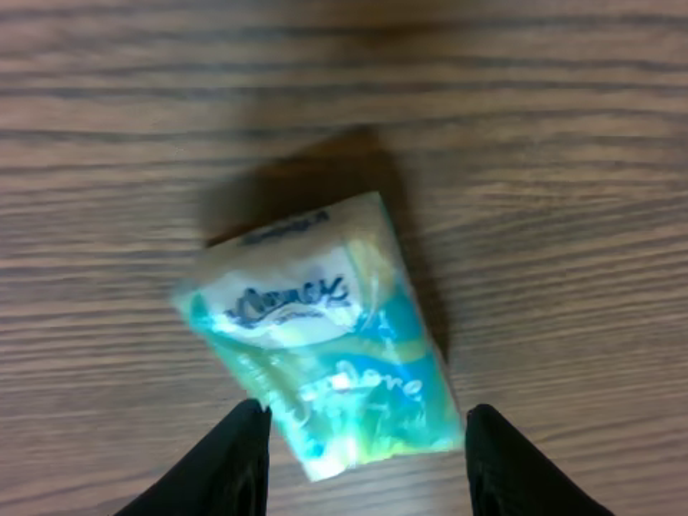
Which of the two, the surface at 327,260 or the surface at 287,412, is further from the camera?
the surface at 287,412
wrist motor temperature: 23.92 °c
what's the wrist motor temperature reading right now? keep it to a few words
23.92 °c
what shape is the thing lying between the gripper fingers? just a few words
roughly rectangular
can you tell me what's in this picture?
a small teal and white packet with writing on it lies on a brown wood-grain surface, with two black gripper fingertips at the bottom edge.
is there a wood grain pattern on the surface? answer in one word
yes
